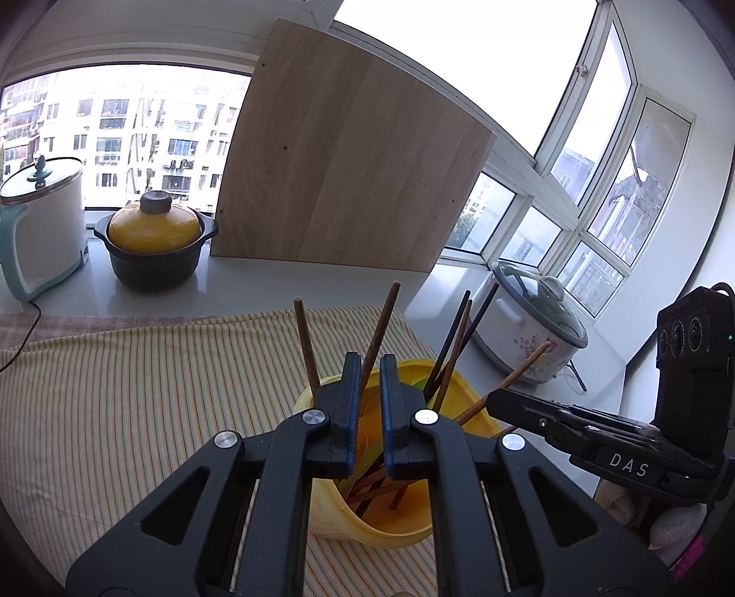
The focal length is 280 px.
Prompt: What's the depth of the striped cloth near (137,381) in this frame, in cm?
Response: 21.2 centimeters.

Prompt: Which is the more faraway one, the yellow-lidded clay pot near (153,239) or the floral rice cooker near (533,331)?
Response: The floral rice cooker.

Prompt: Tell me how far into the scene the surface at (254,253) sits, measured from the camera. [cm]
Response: 47.9 centimeters.

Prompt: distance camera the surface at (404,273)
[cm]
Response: 68.8 centimeters.

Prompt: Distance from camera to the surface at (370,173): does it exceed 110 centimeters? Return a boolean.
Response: False

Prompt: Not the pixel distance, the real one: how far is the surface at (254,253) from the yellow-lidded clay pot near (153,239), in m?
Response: 0.212 meters.

